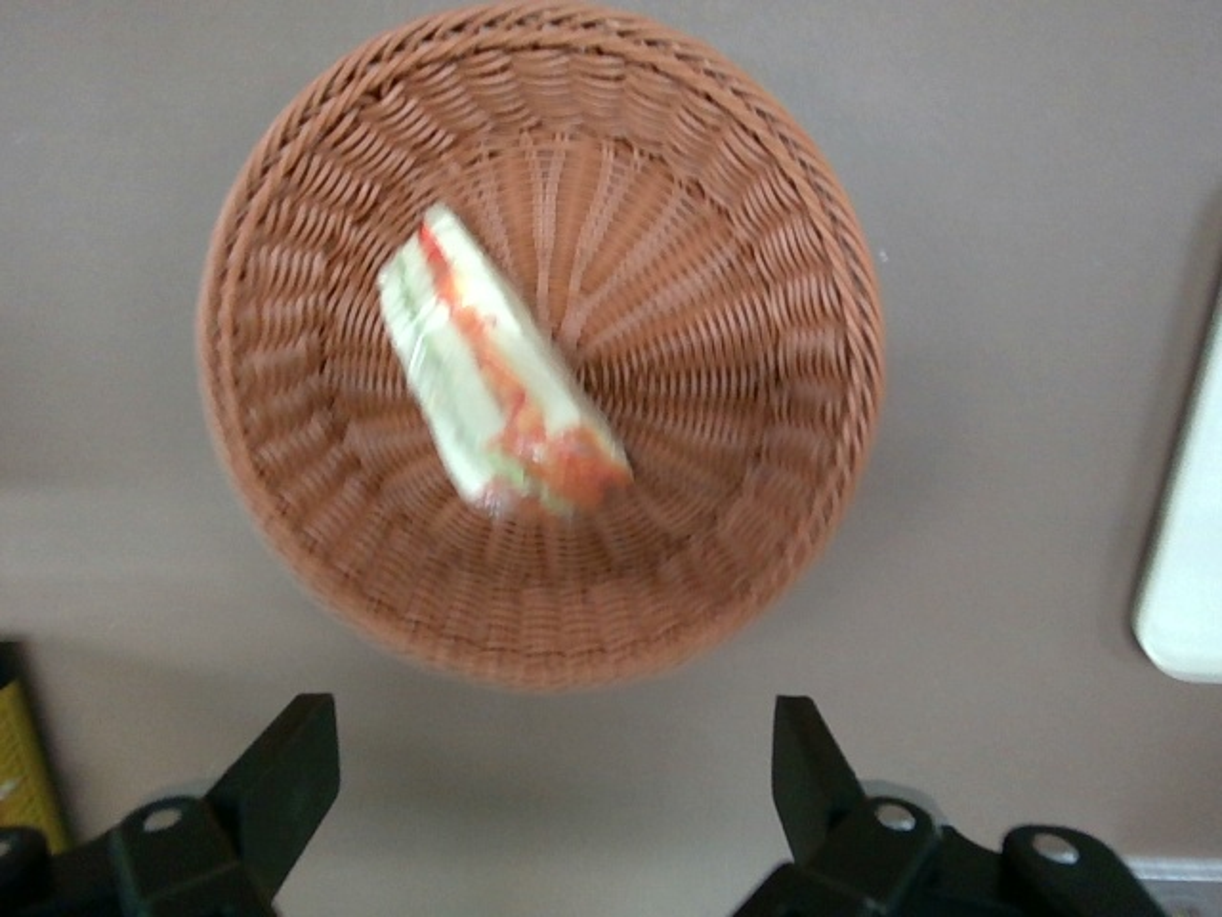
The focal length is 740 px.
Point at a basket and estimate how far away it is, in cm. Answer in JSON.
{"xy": [762, 251], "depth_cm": 33.4}
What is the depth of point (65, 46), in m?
0.336
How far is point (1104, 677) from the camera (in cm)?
41.3
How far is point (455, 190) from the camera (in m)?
0.335
